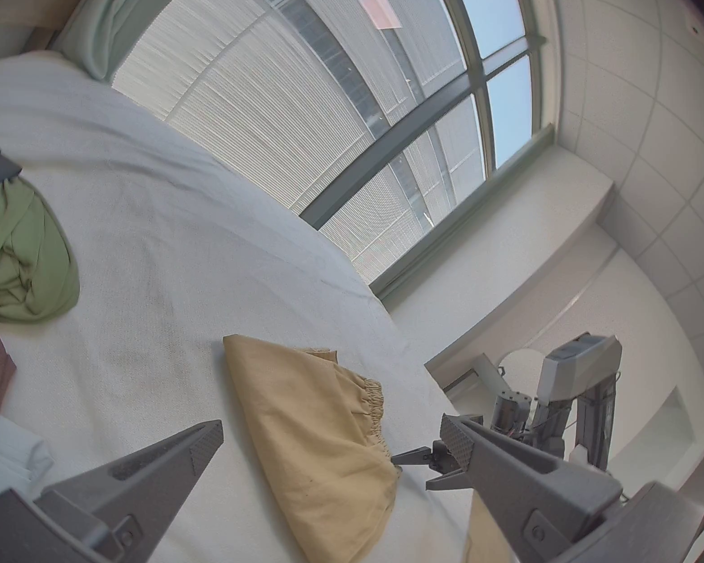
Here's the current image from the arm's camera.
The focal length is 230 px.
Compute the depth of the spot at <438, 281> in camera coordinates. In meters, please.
That's 2.070 m.
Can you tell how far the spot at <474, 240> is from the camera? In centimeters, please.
Approximately 200.5 cm.
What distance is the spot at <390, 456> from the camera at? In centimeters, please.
30.5 cm or so.
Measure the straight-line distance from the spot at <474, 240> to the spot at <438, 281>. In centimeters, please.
Somewhere around 50.4 cm.
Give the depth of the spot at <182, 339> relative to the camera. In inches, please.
Around 7.6 in.
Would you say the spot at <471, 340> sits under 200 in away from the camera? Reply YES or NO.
YES
